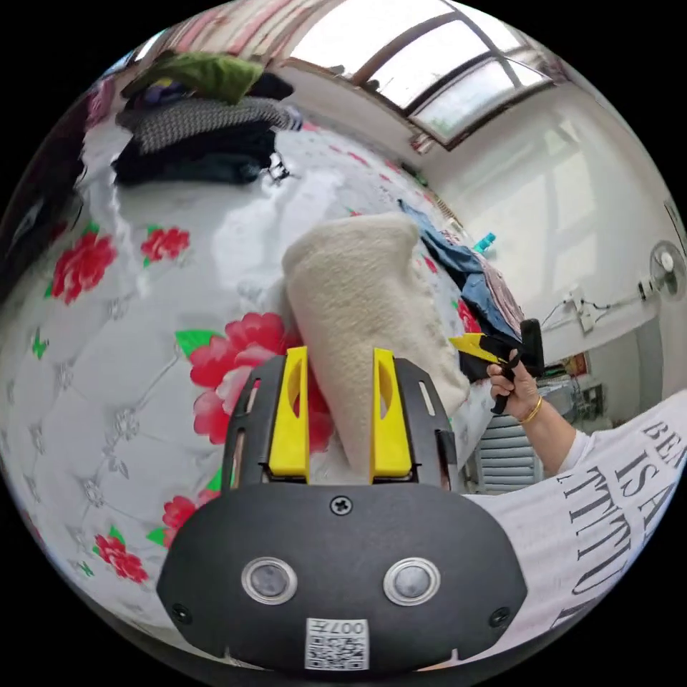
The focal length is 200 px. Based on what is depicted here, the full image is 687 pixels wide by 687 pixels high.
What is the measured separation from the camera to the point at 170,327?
0.658ft

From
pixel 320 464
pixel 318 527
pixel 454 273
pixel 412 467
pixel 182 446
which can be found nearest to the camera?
pixel 318 527

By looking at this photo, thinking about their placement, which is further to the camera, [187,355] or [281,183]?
[281,183]

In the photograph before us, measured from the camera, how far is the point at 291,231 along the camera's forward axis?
1.203ft

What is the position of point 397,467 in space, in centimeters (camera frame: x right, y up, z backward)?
(1.8, -4.2, -6.3)

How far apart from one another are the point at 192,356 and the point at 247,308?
0.10 metres

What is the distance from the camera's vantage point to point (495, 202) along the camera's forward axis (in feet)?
3.81

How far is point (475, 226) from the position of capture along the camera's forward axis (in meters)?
1.40

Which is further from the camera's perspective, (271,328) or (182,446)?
(271,328)

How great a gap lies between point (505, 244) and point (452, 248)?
1097 mm

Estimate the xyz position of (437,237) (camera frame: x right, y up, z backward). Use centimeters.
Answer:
(42.6, 51.8, -79.1)

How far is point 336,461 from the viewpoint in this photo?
0.25m

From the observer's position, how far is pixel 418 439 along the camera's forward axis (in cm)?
7.1

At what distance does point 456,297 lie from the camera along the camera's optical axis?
0.75m

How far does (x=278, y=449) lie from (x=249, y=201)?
0.47 m

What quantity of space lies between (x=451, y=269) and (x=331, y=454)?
933 millimetres

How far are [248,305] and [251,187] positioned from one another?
0.33m

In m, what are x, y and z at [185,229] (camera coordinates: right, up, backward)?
(-0.272, 0.204, -0.241)

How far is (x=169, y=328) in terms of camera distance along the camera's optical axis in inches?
7.87

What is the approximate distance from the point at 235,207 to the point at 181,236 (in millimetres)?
128

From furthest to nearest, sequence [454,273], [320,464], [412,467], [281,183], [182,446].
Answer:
1. [454,273]
2. [281,183]
3. [320,464]
4. [182,446]
5. [412,467]

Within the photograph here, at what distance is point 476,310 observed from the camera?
796 mm

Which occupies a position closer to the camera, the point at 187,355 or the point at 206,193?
the point at 187,355
